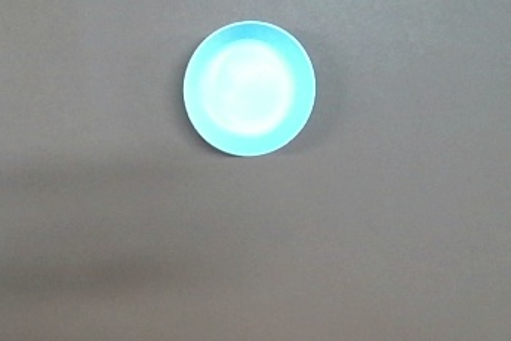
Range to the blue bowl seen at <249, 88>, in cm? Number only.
55.7
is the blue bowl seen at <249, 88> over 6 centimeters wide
yes
